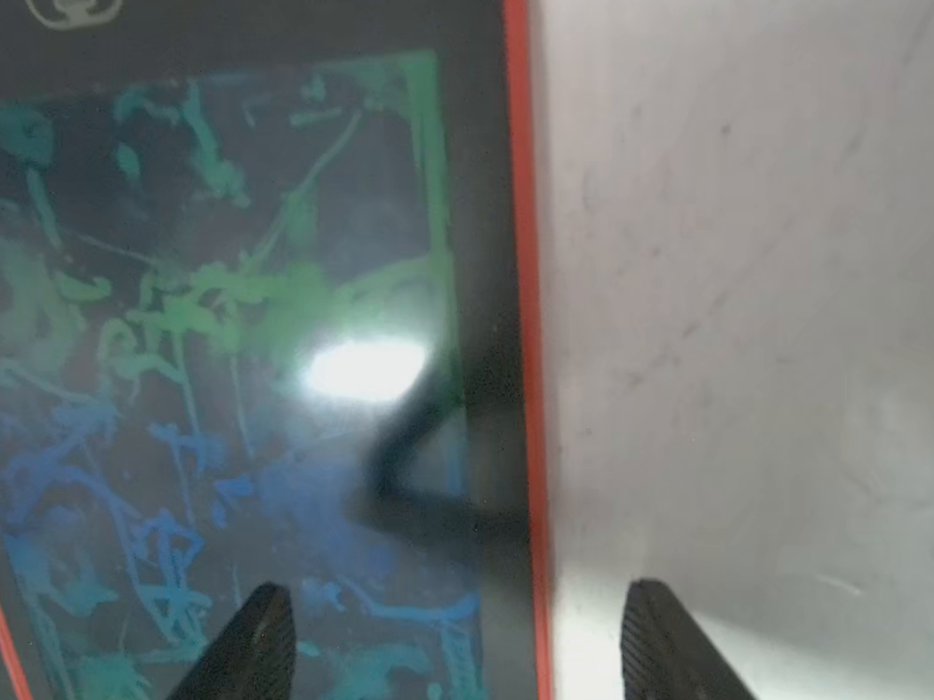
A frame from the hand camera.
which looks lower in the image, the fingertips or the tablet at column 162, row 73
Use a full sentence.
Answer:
The fingertips are lower in the image.
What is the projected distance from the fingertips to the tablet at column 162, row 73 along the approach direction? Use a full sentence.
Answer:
Ignoring sideways offset, the tablet at column 162, row 73 is ahead of the fingertips along the tool axis by 3.5 cm.
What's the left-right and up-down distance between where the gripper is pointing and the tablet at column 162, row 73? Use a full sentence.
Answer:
Centering the claw on the tablet at column 162, row 73 means moving it 3.9 cm to the left and 7.1 cm up.
